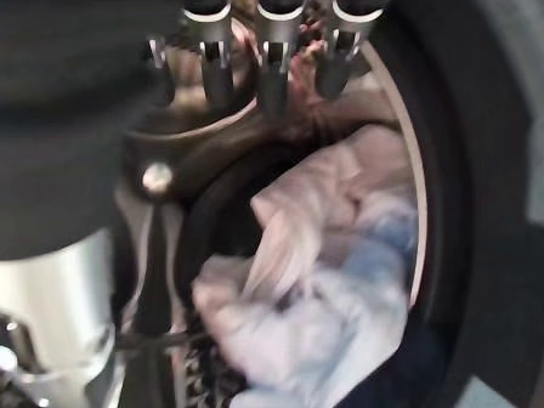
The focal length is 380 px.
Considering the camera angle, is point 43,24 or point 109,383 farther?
point 109,383

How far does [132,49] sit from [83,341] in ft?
0.193

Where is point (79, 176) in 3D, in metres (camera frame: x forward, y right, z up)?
(0.056, -0.030, 0.004)

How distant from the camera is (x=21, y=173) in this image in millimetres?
49

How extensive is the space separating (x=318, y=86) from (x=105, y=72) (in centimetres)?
11.6

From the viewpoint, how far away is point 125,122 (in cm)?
5.6

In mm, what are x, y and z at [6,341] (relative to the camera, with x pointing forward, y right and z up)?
(68, -50, -26)

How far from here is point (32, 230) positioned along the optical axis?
0.059m

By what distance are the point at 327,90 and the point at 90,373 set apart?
127 mm

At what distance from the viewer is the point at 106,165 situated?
0.060 meters

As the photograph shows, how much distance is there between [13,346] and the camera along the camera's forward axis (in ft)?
0.225

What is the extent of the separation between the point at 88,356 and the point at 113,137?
4.9 centimetres

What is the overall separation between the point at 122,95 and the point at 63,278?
0.037 meters

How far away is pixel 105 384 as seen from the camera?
8.4 cm

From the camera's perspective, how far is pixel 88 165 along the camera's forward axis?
2.21 inches

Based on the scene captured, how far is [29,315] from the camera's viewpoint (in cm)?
6.8

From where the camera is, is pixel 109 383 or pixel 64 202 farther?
pixel 109 383

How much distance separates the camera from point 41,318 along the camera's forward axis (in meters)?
0.070

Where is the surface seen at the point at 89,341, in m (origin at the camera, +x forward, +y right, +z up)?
(0.077, -0.038, -0.029)

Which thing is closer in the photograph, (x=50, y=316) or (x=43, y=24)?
(x=43, y=24)

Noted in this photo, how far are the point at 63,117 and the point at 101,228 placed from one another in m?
0.026
